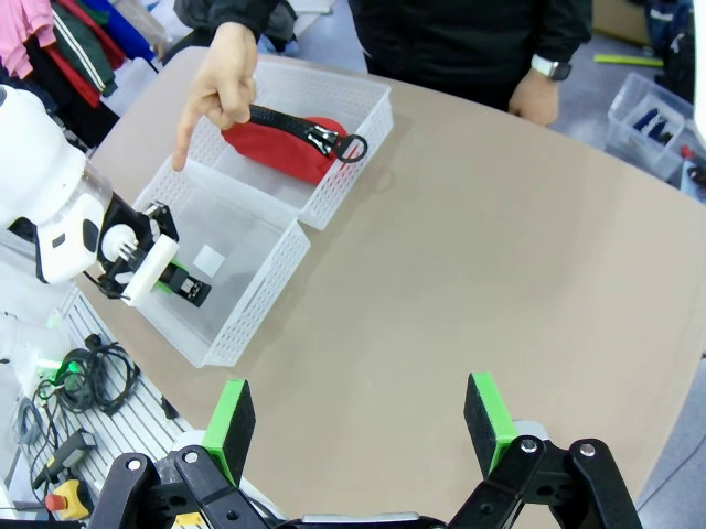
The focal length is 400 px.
<question>Answer this for the image: pixel [305, 46] closer to the camera than the red pouch at [282, 141]? True or false?</question>
<answer>False.</answer>
<question>Depth of pixel [446, 320] from the viewer? Answer in mm. Answer in a sentence.</question>
<answer>Relative to the camera, pixel [446, 320] sits at a depth of 440 millimeters.</answer>
<question>Is the distance from the camera to pixel [558, 473] greater than the distance to pixel [270, 342]? True or false?</question>
<answer>False.</answer>
<question>Estimate how far pixel [305, 46] lies from the red pouch at [282, 141] in the physical scene. Answer in mm. Answer in a sentence.</question>
<answer>The red pouch at [282, 141] and pixel [305, 46] are 2103 millimeters apart.</answer>
<question>Between pixel [68, 47] and pixel [270, 342], how far is it? Answer in mm. Answer in a sentence.</question>
<answer>The vector from pixel [270, 342] to pixel [68, 47] has a length of 1730 millimeters.</answer>
<question>Pixel [337, 473] is it farther from camera than pixel [68, 47]? True or false?</question>
<answer>False.</answer>
<question>I need the actual distance from pixel [611, 158] to pixel [337, 473], not the on-screen one. Answer in mm. Answer in a sentence.</question>
<answer>Pixel [611, 158] and pixel [337, 473] are 523 millimeters apart.</answer>
<question>For this image, determine the depth of pixel [611, 158]. Answer in mm. Answer in a sentence.</question>
<answer>The image puts pixel [611, 158] at a depth of 441 millimeters.</answer>
